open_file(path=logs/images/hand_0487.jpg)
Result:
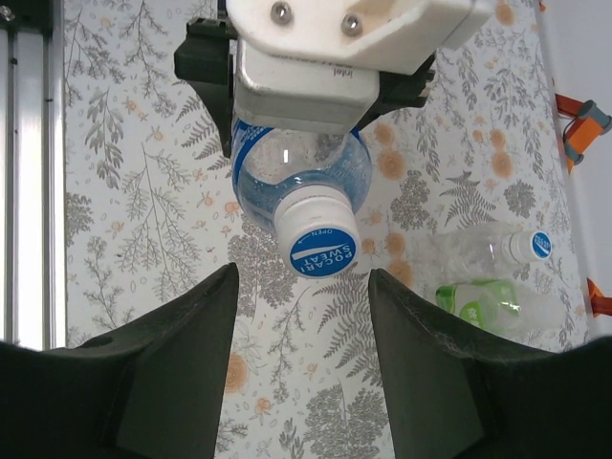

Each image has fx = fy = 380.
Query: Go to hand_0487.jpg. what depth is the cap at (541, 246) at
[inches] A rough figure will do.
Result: 14
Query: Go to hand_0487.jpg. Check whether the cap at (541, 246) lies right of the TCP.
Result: Yes
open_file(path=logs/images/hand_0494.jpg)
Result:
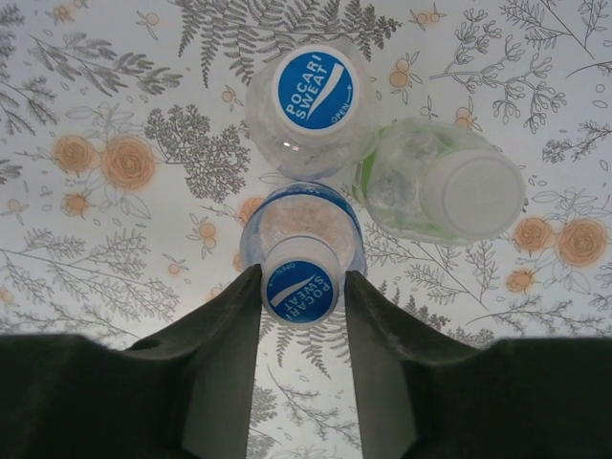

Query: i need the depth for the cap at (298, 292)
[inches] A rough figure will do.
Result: 5
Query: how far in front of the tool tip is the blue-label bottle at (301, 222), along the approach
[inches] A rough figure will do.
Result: 1
